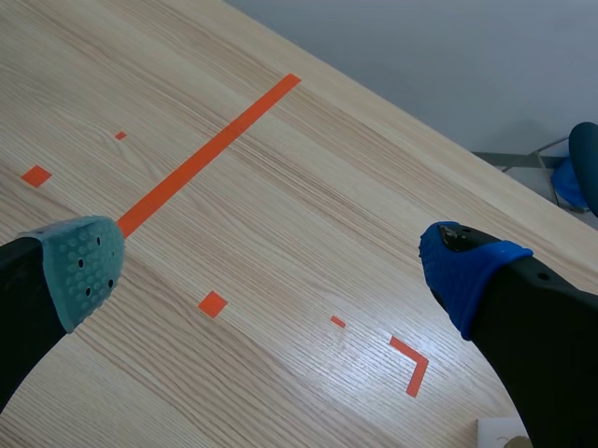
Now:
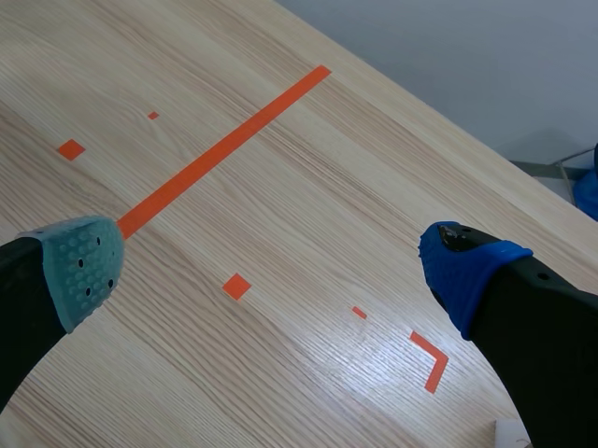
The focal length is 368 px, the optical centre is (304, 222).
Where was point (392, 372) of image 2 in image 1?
[373, 379]
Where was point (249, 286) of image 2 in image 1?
[226, 302]
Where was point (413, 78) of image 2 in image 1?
[388, 78]
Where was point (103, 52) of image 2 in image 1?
[66, 73]
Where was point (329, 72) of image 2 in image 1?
[298, 80]
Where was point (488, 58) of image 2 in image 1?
[460, 54]
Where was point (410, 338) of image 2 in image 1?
[390, 343]
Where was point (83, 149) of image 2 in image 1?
[49, 175]
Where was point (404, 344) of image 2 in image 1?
[383, 350]
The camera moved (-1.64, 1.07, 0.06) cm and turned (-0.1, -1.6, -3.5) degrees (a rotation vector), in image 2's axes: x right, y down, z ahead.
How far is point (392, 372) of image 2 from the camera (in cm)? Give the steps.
Match in image 1: (373, 379)
Lens distortion: small
Corrected for the turn = (373, 379) rotated by (0.1, 1.6, 3.5) degrees = (374, 383)
Disparity in x = 374 - 392 = -18 px
Pixels from centre = 374 - 304 = 70 px
Depth = (focal length * move right - pixels from centre * move ahead) / disparity = (368 * (-1.64) - 70 * 0.06) / (-18) = (-603.52 - 4.2) / (-18) = -607.72 / (-18) = 33.8 cm
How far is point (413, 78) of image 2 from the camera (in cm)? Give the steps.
Match in image 1: (388, 78)
Lens distortion: small
Corrected for the turn = (388, 78) rotated by (0.1, 1.6, 3.5) degrees = (408, 82)
Disparity in x = 408 - 413 = -5 px, too small to triangulate
Depth by eye ≈ 113.2 cm
